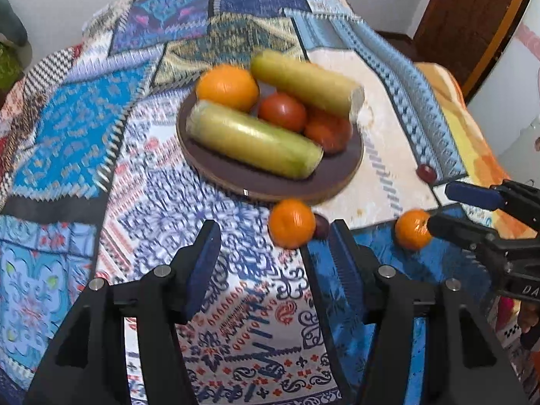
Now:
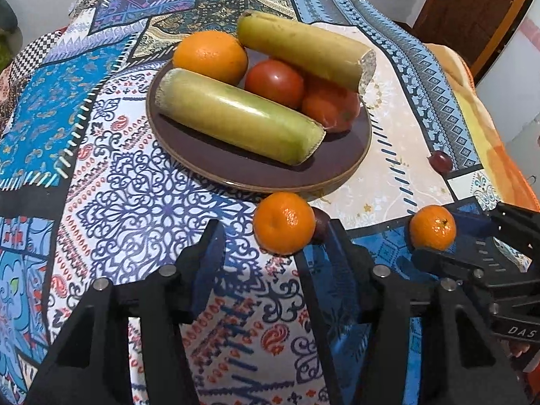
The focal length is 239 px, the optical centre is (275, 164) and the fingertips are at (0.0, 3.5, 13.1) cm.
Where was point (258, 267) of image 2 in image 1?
[272, 258]
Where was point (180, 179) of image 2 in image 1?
[208, 190]
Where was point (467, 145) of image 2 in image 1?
[453, 157]
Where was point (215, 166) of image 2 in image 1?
[237, 180]
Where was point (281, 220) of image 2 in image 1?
[289, 222]
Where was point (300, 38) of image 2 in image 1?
[303, 77]
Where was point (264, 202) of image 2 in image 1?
[276, 208]
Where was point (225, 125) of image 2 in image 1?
[244, 149]
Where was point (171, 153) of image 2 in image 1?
[200, 170]
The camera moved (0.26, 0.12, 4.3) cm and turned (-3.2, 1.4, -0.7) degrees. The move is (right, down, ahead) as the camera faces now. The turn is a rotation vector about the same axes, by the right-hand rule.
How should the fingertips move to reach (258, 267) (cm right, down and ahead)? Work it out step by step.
In image 1: (272, 258)
Lens distortion: small
With the camera's turn undone = (272, 258) rotated by (3.2, -1.4, 0.7) degrees = (265, 243)
Shift in y = 243 - 267 = -24 px
Pixels from centre = 243 - 164 = 79 px
Depth = (focal length × move down - pixels from centre × move ahead) / shift = (239 × 0.12 - 79 × 4.3) / (-24) = (28.68 - 339.7) / (-24) = -311.02 / (-24) = 13.0 cm
Right of the camera ≈ -1.0 cm
Down from the camera ≈ 6.0 cm
From the fingertips = (right, down, depth) - fingertips = (-1.0, 6.0, 13.0) - (0.0, 3.5, 13.1) = (-1.0, 2.5, -0.1) cm
Between the fingers? no
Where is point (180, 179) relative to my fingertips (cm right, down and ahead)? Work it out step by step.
In image 1: (208, 190)
Lens distortion: too large to triangulate
Depth ≈ 14.9 cm
Right of the camera ≈ -6.3 cm
Down from the camera ≈ 1.0 cm
From the fingertips = (right, down, depth) - fingertips = (-6.3, 1.0, 14.9) - (0.0, 3.5, 13.1) = (-6.3, -2.5, 1.8) cm
Between the fingers? no
